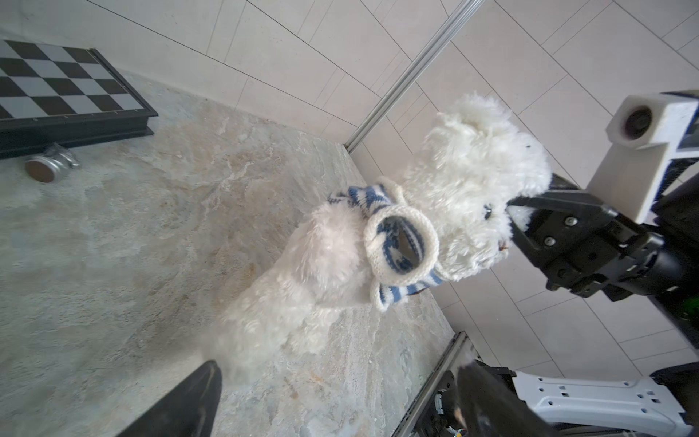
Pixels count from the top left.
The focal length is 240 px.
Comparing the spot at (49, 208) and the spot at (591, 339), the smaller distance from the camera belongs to the spot at (49, 208).
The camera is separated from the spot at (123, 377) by 23.8 centimetres.
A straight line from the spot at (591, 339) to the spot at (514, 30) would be 75.6 centimetres long.
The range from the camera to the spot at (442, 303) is 81.0 centimetres.
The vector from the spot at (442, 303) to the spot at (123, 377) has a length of 80.3 centimetres.
